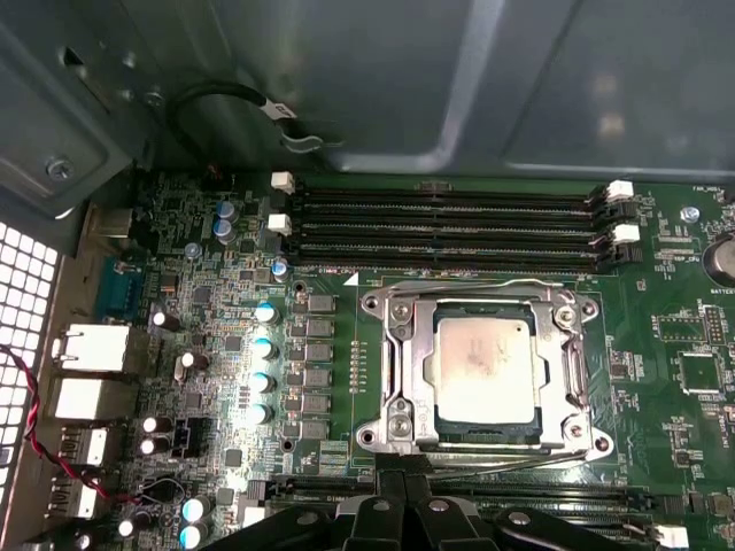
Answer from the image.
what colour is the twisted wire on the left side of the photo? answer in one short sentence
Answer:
the twisted wire is red and black.
Order pixel (362, 134) and pixel (693, 80) by distance to the camera: which is closest?
Answer:
Pixel (693, 80)
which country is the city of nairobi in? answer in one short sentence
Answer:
nairobi is in kenya.
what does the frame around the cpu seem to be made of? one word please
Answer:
metal
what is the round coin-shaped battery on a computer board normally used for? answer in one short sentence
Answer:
it keeps the clock and basic settings powered when the computer is off.
From the camera, how far is pixel (95, 183)? (in mm)
Answer:
159mm
What distance separates the spot at (403, 362) from the camera? (in mm)
Answer:
187mm
